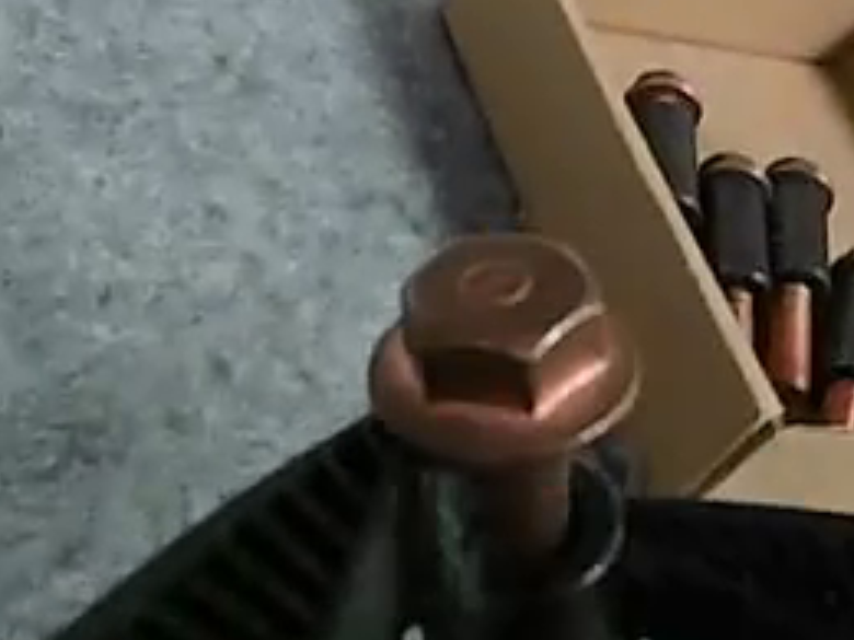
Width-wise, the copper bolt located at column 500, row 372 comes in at 1.8 centimeters.
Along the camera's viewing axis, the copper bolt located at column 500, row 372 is 11.1 centimeters out.
